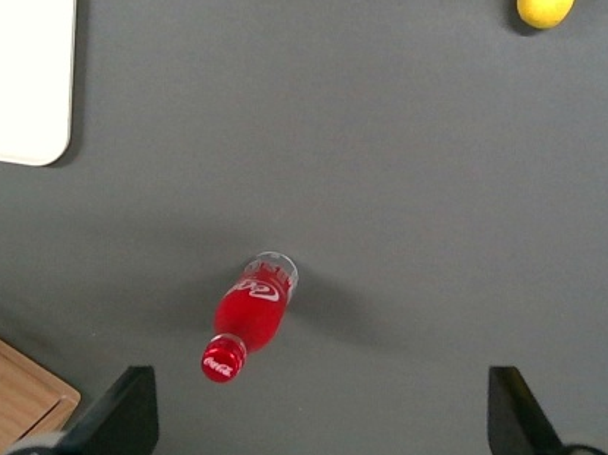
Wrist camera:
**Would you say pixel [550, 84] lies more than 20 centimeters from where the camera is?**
yes

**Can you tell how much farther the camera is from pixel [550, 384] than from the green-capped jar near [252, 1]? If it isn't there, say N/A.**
N/A

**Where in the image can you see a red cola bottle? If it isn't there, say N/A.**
[249, 318]

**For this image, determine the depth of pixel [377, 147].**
53.9 centimeters

